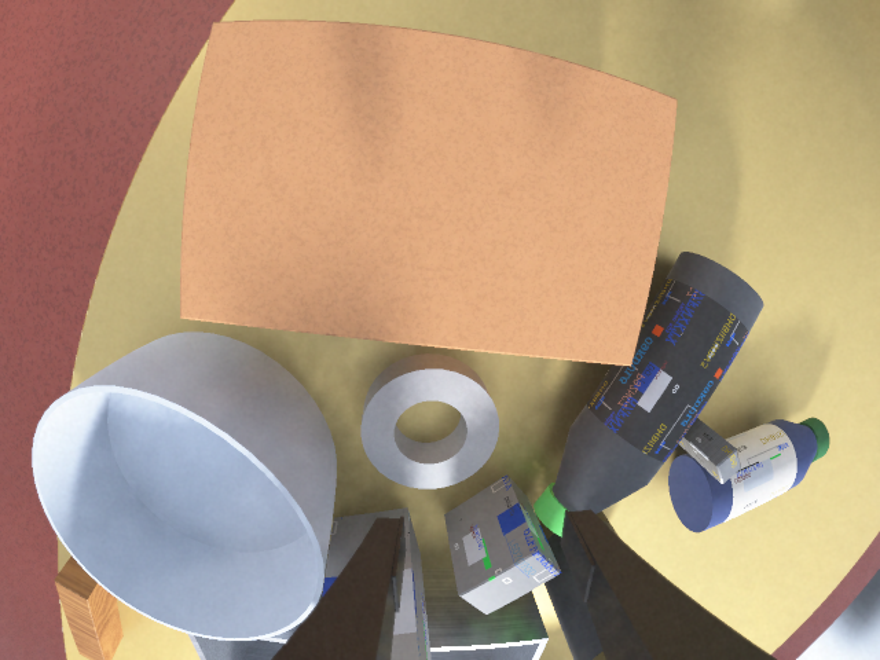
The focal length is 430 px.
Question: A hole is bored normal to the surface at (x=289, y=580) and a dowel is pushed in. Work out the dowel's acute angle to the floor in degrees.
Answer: 1

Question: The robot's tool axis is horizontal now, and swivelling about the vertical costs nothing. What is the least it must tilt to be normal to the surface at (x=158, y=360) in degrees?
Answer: 1

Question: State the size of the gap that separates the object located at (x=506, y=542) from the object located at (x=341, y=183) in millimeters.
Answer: 85

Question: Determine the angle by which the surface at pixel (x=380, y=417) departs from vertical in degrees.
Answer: 90

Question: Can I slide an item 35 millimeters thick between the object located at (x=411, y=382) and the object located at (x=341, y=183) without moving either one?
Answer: No.

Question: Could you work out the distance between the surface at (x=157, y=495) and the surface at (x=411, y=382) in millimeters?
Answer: 162

